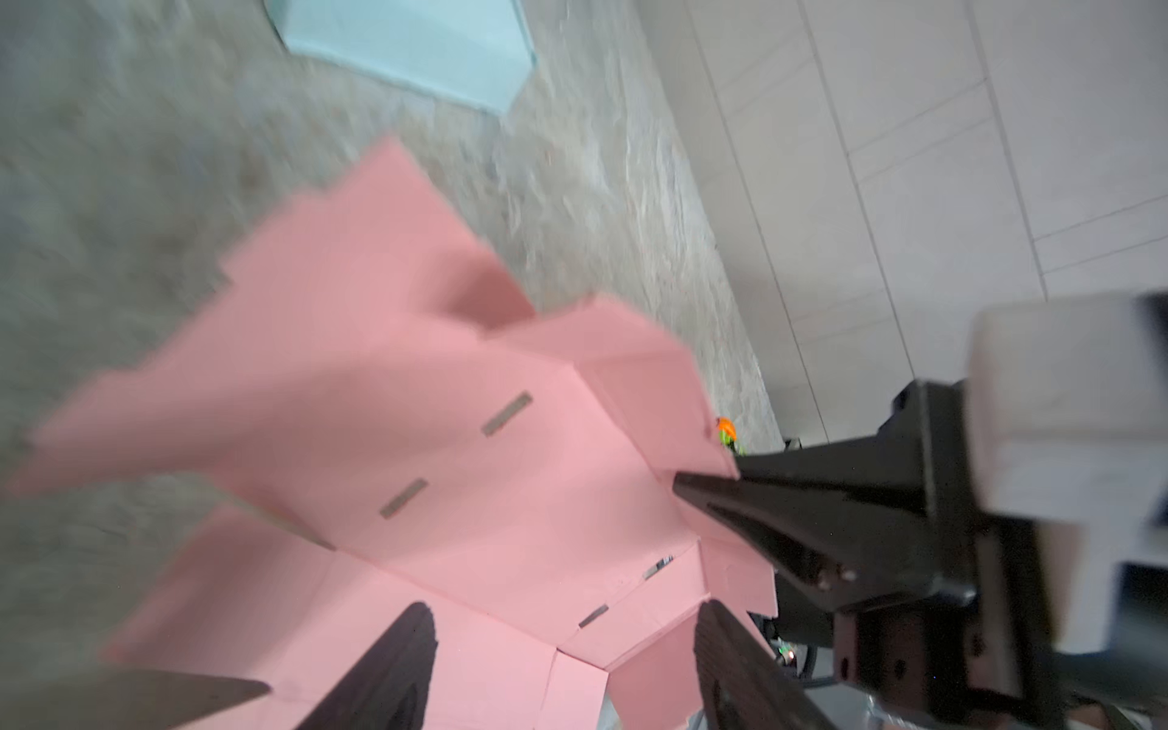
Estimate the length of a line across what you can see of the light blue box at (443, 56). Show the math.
Physical size ≈ 13.5 cm
Edges: (316, 56), (534, 56)
Size in pixels = 534 - 316 = 218 px
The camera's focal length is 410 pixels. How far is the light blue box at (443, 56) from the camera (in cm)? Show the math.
Depth = focal length · physical size / size in pixels = 410 · 13.5 / 218 = 25.4 cm
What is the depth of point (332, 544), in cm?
14.5
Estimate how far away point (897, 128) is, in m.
0.504
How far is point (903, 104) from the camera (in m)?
0.495
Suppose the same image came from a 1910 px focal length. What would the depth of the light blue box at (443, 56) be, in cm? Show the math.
Depth = focal length · physical size / size in pixels = 1910 · 13.5 / 218 = 118.3 cm
